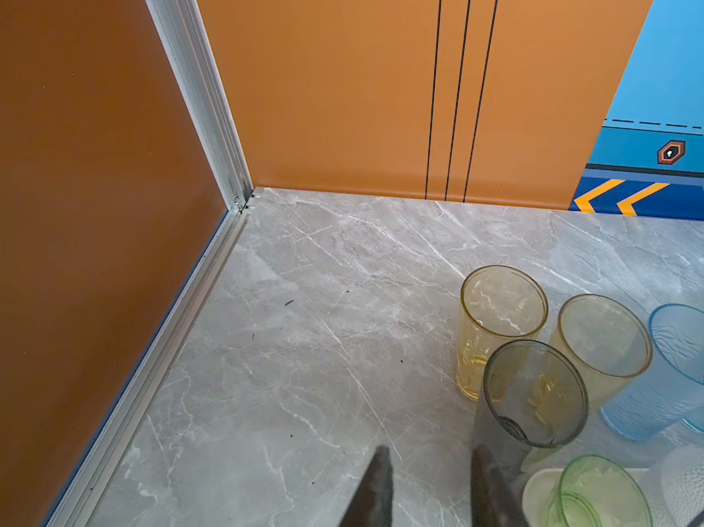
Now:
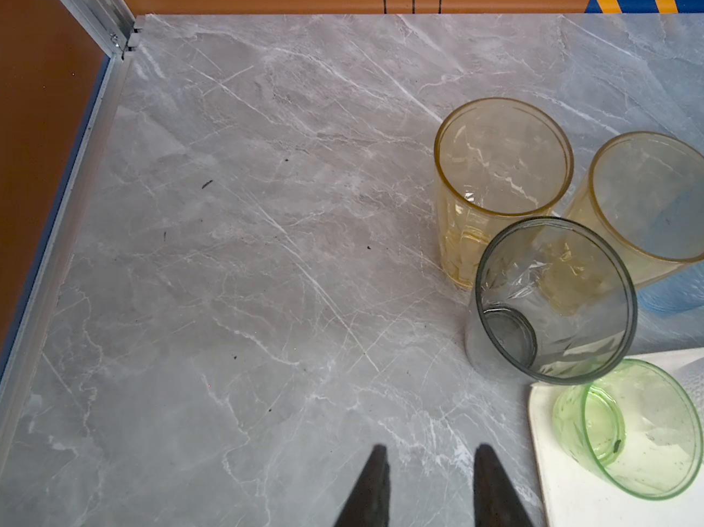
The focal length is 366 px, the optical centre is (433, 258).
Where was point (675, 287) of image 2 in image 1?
[631, 409]
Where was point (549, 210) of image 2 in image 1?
[531, 336]
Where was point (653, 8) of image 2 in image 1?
[618, 211]
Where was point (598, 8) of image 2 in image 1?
[577, 208]
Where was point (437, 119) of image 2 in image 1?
[459, 273]
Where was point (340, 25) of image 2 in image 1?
[394, 205]
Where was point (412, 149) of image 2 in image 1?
[439, 293]
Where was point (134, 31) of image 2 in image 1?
[252, 196]
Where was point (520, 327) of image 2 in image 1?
[516, 435]
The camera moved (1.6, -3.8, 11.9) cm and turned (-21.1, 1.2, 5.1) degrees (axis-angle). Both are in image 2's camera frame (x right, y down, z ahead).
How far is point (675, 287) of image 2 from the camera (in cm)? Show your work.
In image 1: (631, 409)
Lens distortion: small, but non-square pixels can throw off triangulation
Depth by eye ≈ 28.4 cm
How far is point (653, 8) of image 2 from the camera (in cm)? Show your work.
In image 1: (618, 211)
Lens distortion: small, but non-square pixels can throw off triangulation
Depth by eye ≈ 51.2 cm
